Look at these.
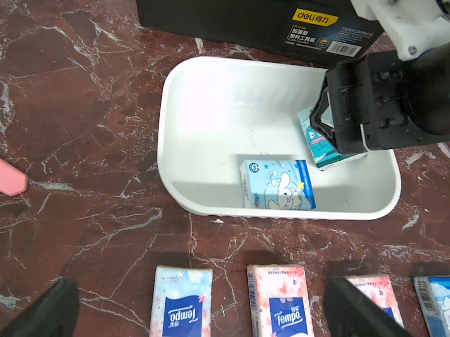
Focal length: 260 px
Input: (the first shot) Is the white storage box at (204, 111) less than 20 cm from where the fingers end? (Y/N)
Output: N
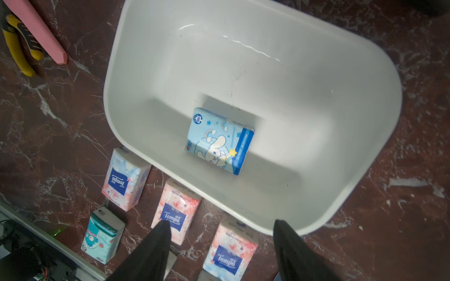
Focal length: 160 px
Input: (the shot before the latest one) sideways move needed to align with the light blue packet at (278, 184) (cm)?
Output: 8.3 right
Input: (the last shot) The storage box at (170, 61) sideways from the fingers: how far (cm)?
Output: 6.9 left
